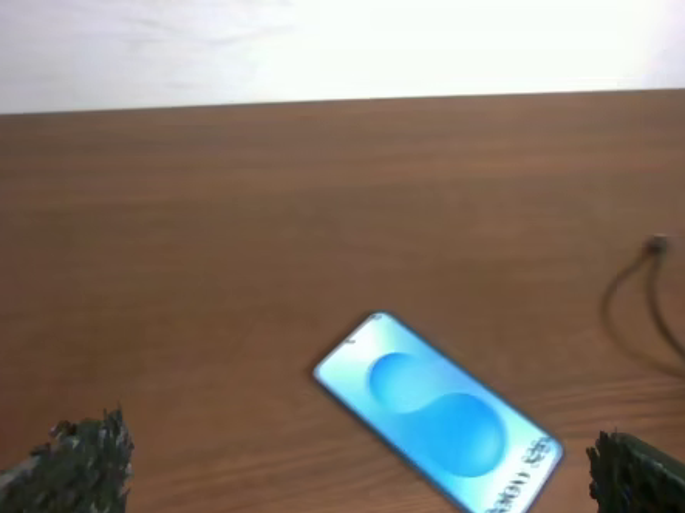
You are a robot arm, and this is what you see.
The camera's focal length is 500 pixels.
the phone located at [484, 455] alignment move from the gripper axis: 3 inches to the right, 6 inches down
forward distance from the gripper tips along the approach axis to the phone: 6 inches
